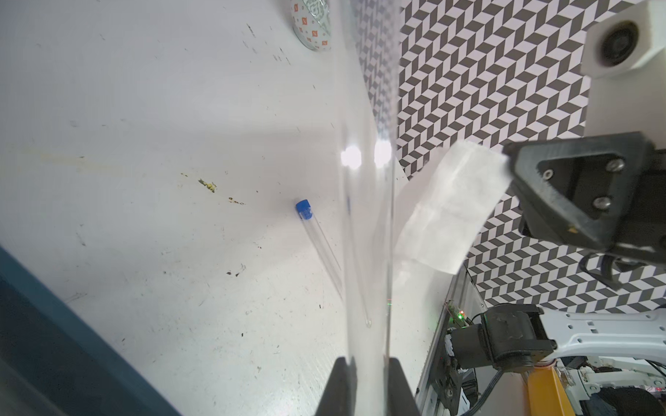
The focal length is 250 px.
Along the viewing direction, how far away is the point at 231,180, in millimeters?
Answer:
Along the camera's viewing axis, the point at 231,180 is 256 mm out.
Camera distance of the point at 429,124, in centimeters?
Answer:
The point at 429,124 lies at roughly 62.3 cm from the camera.
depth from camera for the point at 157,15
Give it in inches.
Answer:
In this image, the depth of the point at 157,15 is roughly 11.0 in.
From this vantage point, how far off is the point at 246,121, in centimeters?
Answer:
Relative to the camera, the point at 246,121 sits at a depth of 30.7 cm.
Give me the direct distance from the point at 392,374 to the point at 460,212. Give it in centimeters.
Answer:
Taking depth into account, the point at 392,374 and the point at 460,212 are 8.8 cm apart.
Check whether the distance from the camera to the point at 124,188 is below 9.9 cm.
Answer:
no
